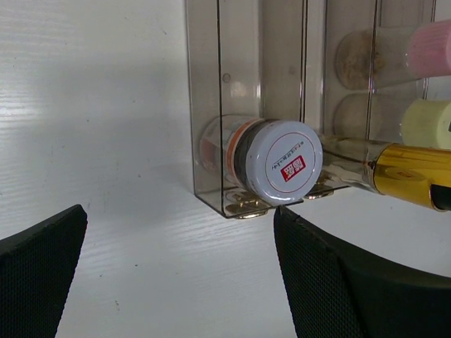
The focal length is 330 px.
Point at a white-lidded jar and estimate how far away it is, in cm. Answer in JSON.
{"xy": [269, 157], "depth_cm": 22.7}
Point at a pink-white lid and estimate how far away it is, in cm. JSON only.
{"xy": [433, 42], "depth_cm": 26.7}
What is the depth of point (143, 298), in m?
0.319
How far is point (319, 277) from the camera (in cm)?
9.3
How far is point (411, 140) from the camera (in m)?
0.295
